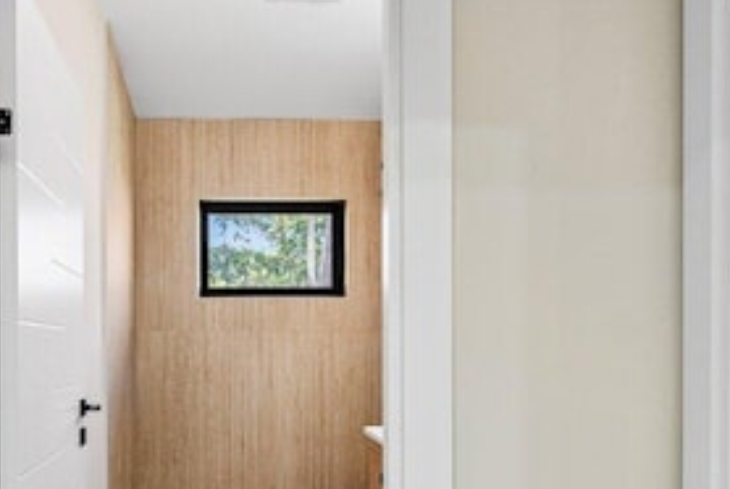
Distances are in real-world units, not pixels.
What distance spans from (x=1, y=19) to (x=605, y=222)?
4.32 ft

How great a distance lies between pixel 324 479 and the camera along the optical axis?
4.83 metres

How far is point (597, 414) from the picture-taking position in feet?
6.01

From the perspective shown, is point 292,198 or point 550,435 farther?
point 292,198

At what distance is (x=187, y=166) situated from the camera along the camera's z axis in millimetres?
4954

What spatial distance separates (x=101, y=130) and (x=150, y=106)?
3.65ft

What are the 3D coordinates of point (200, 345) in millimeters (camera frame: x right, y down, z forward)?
(-897, 555, 4864)

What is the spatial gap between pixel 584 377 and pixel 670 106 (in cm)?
57

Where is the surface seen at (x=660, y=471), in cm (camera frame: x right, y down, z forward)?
(59, 46, 183)

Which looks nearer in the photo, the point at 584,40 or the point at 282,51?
the point at 584,40

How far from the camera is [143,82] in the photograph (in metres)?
4.59

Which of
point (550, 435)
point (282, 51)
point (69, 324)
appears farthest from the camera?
point (282, 51)

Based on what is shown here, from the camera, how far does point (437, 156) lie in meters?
1.81

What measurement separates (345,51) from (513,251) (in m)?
2.75

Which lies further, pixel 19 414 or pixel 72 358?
pixel 72 358

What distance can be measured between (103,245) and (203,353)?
1250 mm

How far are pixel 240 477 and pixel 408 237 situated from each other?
3332mm

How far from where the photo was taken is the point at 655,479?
6.00 ft

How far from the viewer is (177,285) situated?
192 inches

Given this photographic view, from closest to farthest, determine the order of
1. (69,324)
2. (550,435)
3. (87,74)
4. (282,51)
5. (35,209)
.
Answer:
(550,435) → (35,209) → (69,324) → (87,74) → (282,51)

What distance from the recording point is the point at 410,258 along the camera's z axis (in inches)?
70.0

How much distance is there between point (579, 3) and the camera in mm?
1904

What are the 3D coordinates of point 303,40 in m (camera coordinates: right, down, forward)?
(-0.30, -0.92, 4.30)
